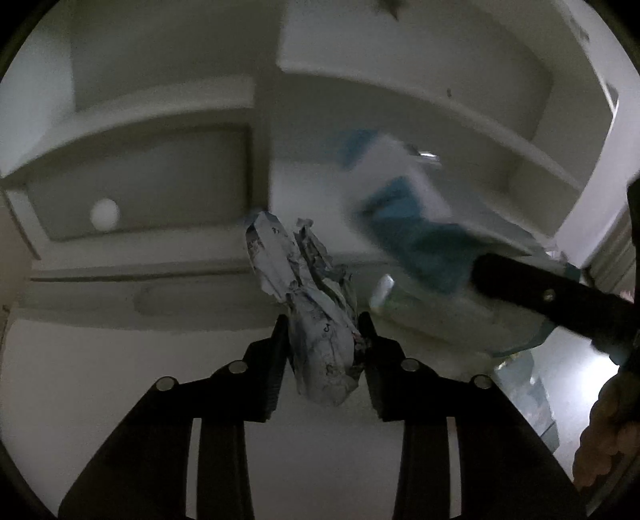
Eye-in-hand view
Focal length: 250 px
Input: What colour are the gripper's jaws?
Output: Black
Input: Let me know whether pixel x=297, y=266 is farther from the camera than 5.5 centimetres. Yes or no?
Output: Yes.
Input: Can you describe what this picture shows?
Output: A dark two-jawed gripper holds a crumpled whitish wrapper in front of pale shelves and a drawer with a round knob, while a blurry blue and white plastic-looking item and part of a hand appear on the right.
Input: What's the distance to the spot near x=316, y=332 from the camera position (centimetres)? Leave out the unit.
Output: 9.3
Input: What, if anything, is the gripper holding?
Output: It is holding a crumpled, whitish piece of paper or wrapper between its jaws.
